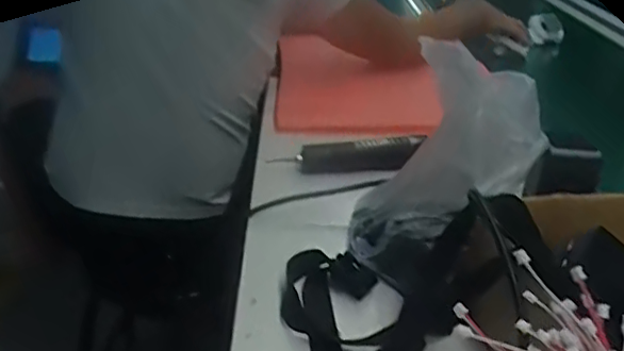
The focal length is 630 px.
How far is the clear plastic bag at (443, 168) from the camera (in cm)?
57.7
